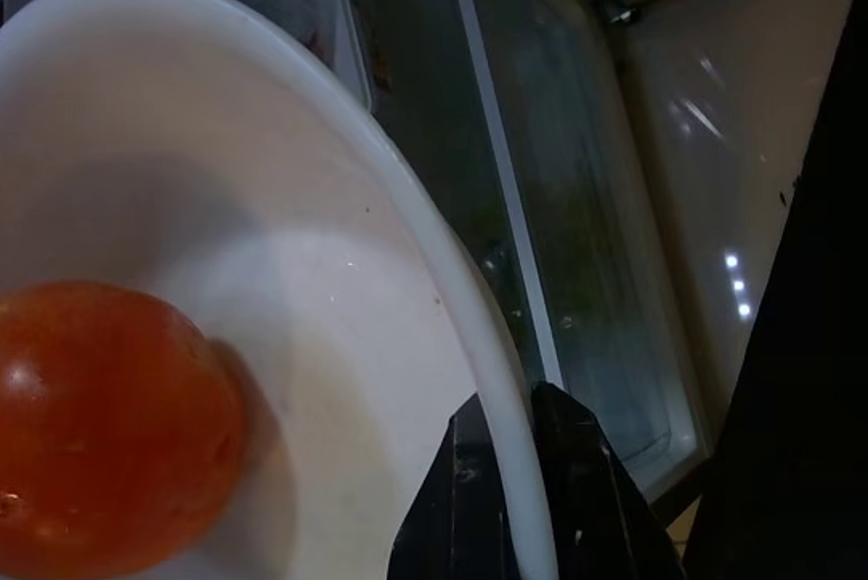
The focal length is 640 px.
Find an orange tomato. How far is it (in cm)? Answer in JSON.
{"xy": [92, 428], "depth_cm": 11.5}
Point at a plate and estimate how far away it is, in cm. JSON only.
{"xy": [278, 265], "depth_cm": 13.7}
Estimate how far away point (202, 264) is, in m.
0.15
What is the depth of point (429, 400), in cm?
12.0
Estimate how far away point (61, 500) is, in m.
0.11
